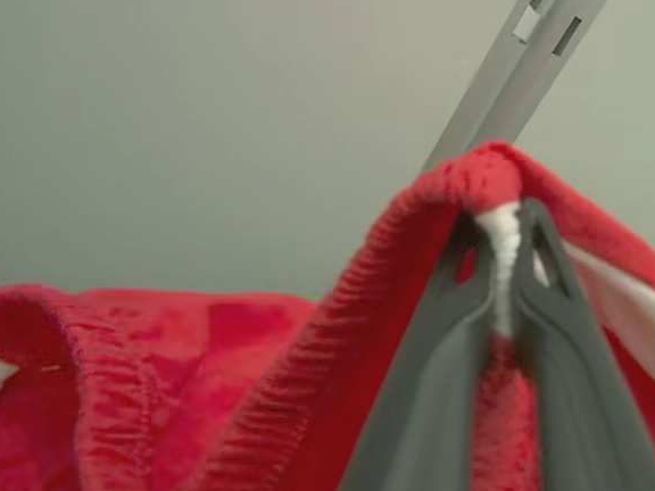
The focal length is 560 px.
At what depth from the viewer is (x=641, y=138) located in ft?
1.47

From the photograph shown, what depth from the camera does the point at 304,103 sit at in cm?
39.3

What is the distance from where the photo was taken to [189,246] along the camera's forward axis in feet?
1.50

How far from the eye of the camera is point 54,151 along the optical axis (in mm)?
399

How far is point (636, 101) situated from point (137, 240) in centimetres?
41.3

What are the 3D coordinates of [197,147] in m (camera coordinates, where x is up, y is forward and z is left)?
(0.068, 0.406, 0.086)

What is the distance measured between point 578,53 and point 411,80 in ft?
0.45

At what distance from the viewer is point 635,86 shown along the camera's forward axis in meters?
0.41

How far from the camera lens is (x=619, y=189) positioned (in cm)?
48.2

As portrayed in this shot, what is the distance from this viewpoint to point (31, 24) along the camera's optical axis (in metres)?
0.35

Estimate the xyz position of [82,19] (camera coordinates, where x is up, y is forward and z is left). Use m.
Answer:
(0.130, 0.348, 0.138)

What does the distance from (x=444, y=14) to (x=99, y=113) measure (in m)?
0.23

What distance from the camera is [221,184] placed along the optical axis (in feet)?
1.40

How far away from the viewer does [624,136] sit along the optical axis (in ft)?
1.46

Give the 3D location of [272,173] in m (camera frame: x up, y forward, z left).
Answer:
(0.053, 0.425, 0.039)

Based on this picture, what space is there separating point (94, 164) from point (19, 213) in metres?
0.06
